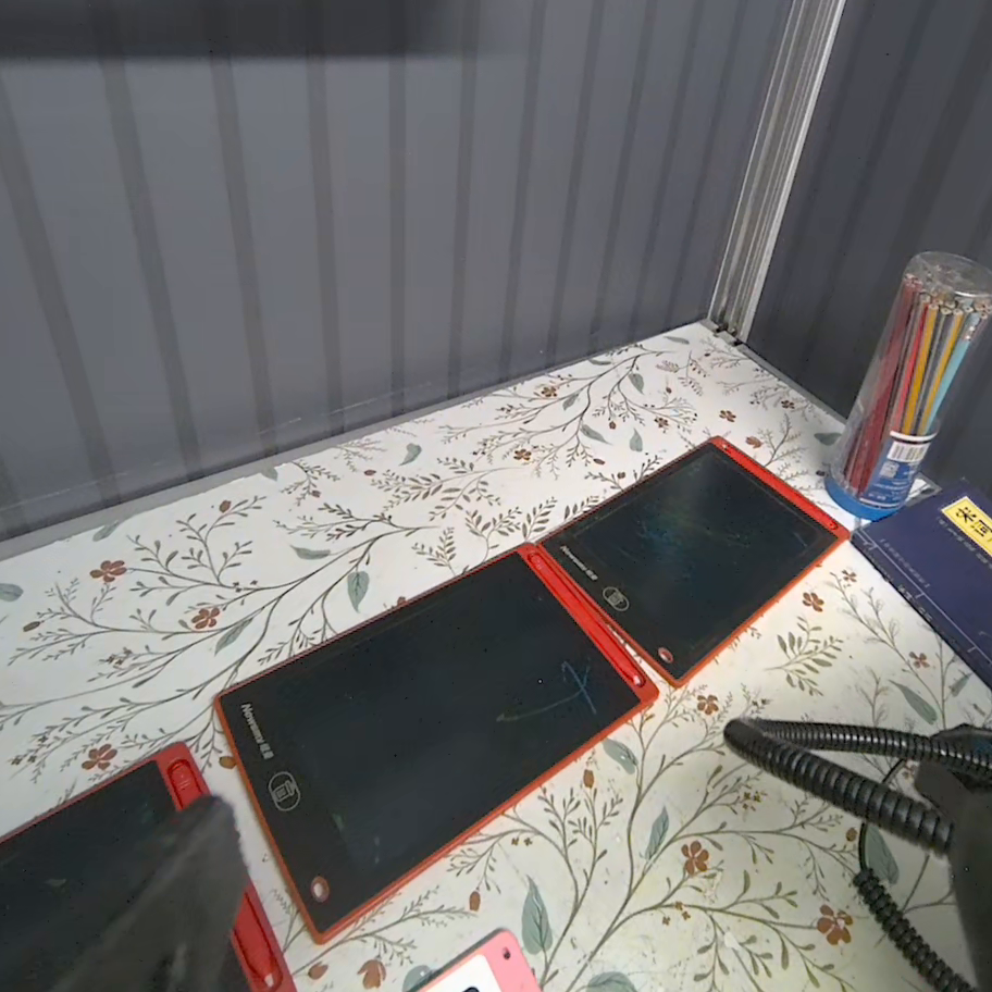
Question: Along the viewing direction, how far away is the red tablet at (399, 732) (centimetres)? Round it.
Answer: Roughly 41 cm.

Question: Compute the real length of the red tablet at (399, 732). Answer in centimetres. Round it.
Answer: Roughly 22 cm.

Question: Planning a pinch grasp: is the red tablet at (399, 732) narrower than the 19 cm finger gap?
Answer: Yes.

